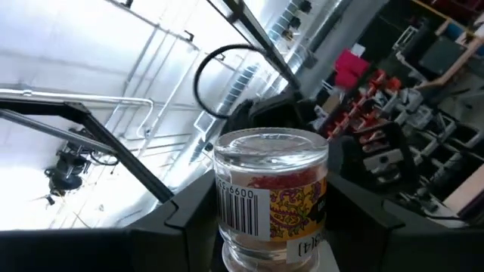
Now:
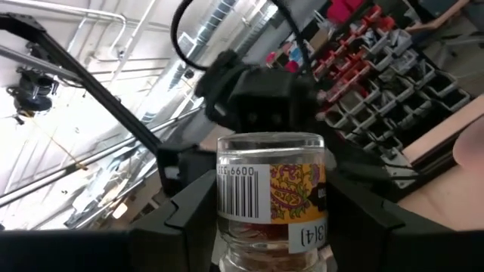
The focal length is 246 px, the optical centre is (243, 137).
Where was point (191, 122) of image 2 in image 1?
hidden
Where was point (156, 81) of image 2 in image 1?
[178, 156]
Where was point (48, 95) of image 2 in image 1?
[80, 174]
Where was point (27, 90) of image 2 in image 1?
[62, 170]
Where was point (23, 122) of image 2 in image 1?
[53, 202]
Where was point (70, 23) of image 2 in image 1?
[106, 109]
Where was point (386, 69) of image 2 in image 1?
[403, 125]
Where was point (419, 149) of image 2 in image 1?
[461, 200]
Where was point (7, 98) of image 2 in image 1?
[44, 179]
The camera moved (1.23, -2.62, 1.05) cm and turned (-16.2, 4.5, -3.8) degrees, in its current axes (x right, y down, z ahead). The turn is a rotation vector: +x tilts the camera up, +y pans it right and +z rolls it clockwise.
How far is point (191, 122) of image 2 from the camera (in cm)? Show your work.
In image 1: hidden, so can't triangulate
Estimated depth ≈ 529.8 cm
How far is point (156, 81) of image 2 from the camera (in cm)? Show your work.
In image 1: (178, 156)
Lens distortion: small
Without the rotation = (178, 156) rotated by (16.2, -4.5, 3.8) degrees = (156, 80)
Parallax in y = 80 - 81 = -1 px, too small to triangulate
Estimated depth ≈ 426.6 cm
